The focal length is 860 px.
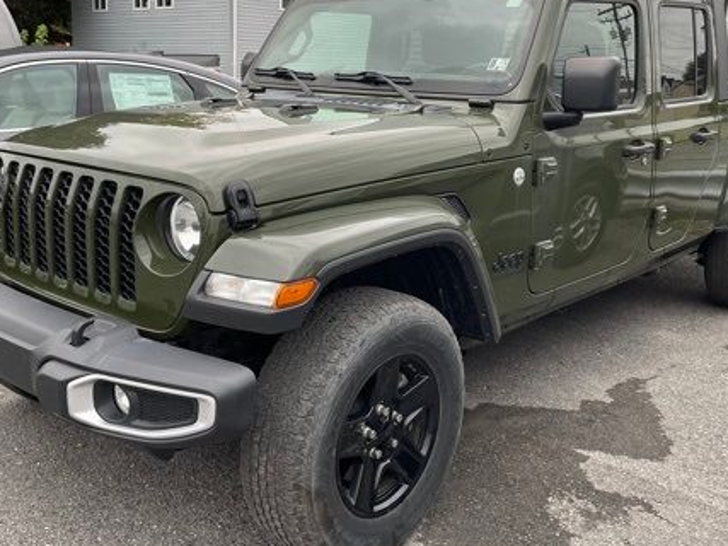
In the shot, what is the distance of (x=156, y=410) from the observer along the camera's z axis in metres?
2.38

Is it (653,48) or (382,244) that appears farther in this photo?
(653,48)

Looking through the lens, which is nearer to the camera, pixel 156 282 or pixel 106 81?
pixel 156 282

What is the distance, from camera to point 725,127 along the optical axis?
4.68 m

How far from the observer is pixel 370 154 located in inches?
109

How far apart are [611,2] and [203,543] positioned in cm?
279

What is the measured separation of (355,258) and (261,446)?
59 cm

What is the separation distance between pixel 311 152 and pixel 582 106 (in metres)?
1.14

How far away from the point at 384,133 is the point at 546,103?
82 cm

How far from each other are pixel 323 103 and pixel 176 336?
1.34m

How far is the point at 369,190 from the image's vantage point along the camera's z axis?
2.72 meters

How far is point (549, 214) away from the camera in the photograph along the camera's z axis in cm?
343

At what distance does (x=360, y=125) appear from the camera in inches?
117

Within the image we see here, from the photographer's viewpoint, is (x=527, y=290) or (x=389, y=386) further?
(x=527, y=290)

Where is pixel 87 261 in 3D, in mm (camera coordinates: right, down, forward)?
(-841, -35, 2627)

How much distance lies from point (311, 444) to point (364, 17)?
2.10 meters

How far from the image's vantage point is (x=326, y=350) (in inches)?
98.8

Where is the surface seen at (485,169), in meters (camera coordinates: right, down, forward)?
(0.43, -0.37, 3.09)

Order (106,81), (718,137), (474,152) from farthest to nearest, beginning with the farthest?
(106,81), (718,137), (474,152)

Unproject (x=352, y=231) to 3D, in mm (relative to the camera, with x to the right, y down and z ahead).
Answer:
(-35, -123, 2532)

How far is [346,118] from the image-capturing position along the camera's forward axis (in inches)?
122

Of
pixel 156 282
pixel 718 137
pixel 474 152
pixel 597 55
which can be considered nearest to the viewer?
pixel 156 282

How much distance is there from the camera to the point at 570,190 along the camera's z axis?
3500mm
